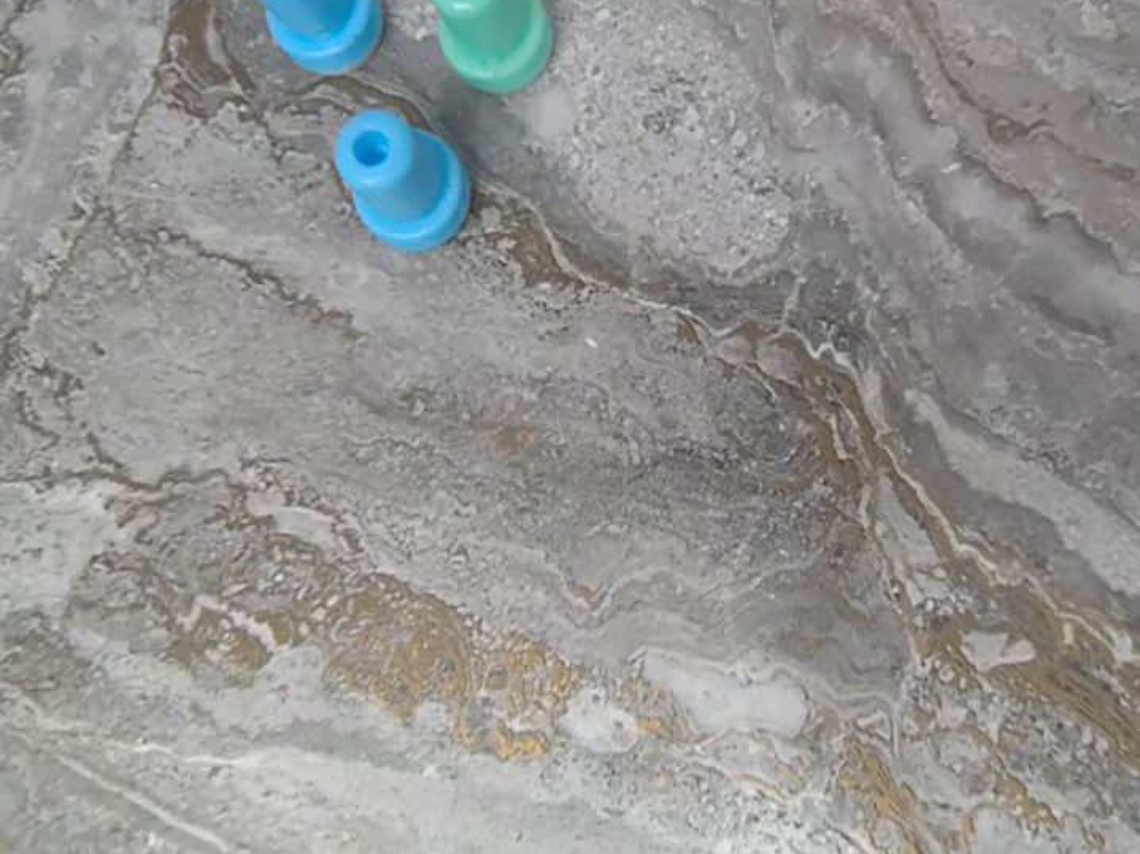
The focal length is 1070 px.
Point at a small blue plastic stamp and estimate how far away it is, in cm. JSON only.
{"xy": [399, 169], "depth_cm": 22.7}
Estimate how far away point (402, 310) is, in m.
0.259
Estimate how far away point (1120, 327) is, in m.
0.252
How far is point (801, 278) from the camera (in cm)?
25.6
